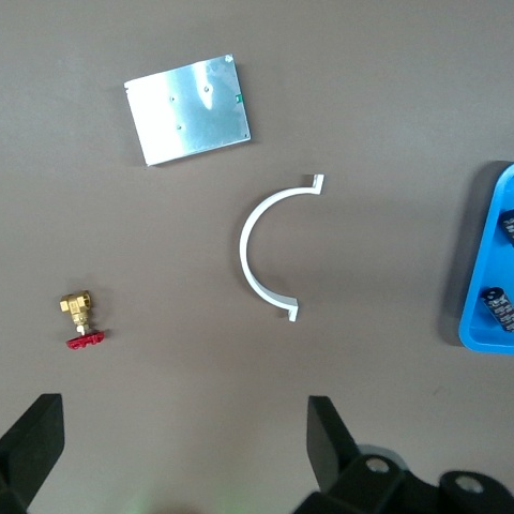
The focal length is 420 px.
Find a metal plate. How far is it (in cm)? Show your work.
Location: (187, 107)
Edges: (135, 123), (241, 96)
Size in the image = sqrt((241 - 135)^2 + (123 - 96)^2) = 109 px
Physical size ≈ 12.9 cm
Distance from the camera = focal length * physical size / size in the image = 420 * 12.9 / 109 = 49.7 cm
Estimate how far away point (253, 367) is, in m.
0.615
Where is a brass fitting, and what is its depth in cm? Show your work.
Location: (75, 304)
Edges: (73, 293), (83, 334)
Size in the image = sqrt((83 - 73)^2 + (334 - 293)^2) = 42 px
Physical size ≈ 6.0 cm
Distance from the camera = focal length * physical size / size in the image = 420 * 6.0 / 42 = 60.0 cm
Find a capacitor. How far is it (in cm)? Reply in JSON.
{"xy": [494, 297], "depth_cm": 55.9}
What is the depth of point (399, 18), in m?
0.500
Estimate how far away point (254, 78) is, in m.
0.516
